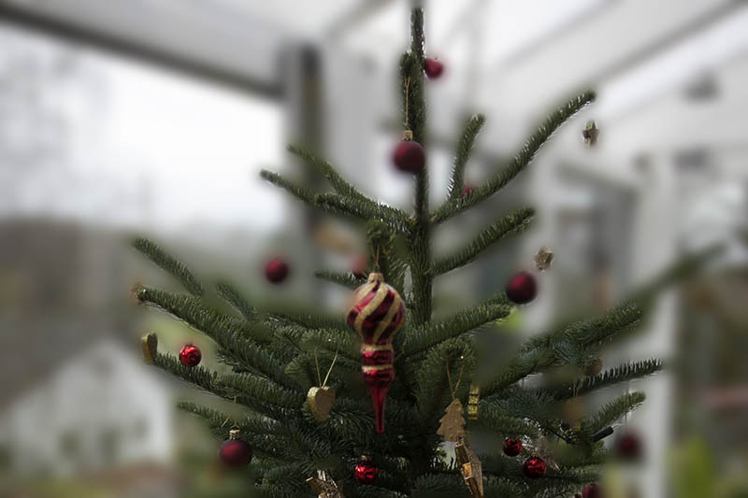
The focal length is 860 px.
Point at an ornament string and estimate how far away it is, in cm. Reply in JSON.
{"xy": [406, 101], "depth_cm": 87.5}
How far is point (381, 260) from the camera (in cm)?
75.8
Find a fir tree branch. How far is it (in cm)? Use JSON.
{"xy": [517, 160], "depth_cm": 92.8}
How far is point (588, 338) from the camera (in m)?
0.906
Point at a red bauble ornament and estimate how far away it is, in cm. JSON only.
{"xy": [376, 336], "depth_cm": 76.9}
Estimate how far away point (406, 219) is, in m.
0.925
